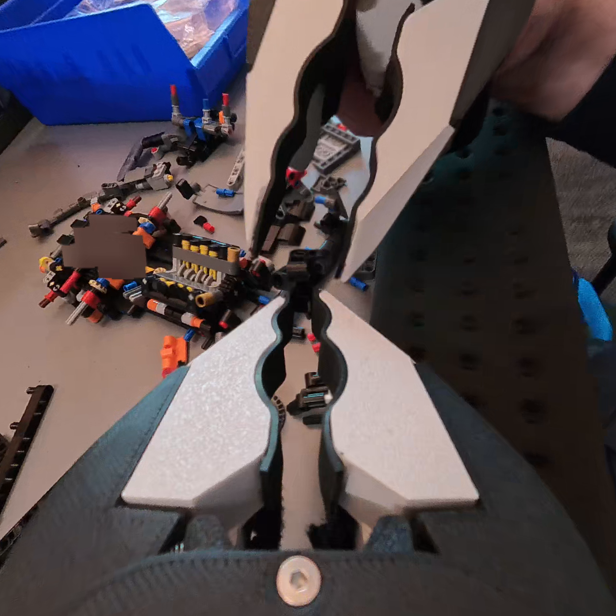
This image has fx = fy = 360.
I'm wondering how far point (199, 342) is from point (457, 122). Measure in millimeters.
184
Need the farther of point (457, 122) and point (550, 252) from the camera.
point (550, 252)
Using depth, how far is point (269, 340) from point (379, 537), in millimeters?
60
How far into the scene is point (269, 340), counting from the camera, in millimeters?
103
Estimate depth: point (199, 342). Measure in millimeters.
234
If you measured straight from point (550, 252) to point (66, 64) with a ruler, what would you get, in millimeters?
479
